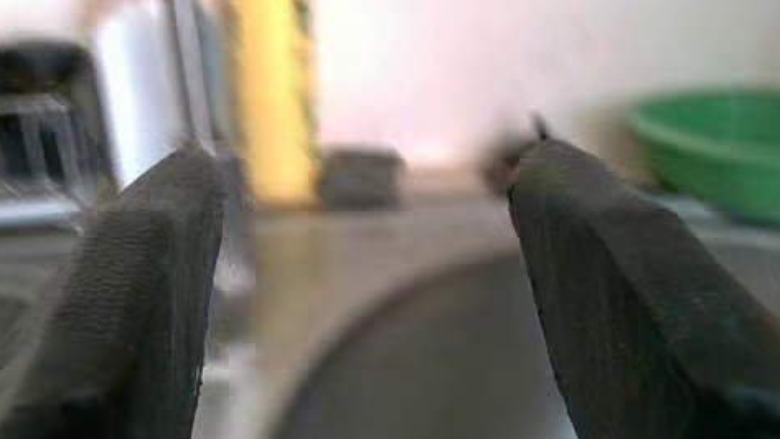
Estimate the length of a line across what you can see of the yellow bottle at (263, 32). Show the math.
Real size: about 5.7 cm
Edge pixels: (222, 32), (314, 34)
Apparent size = sqrt((314 - 222)^2 + (34 - 32)^2) = 92 px
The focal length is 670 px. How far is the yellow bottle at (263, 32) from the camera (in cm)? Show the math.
Depth = focal length * real size / apparent size = 670 * 5.7 / 92 = 41.5 cm
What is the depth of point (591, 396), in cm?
7.3
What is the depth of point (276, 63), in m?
0.392
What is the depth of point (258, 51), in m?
0.388
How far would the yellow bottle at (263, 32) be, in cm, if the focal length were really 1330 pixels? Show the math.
Depth = focal length * real size / apparent size = 1330 * 5.7 / 92 = 82.4 cm
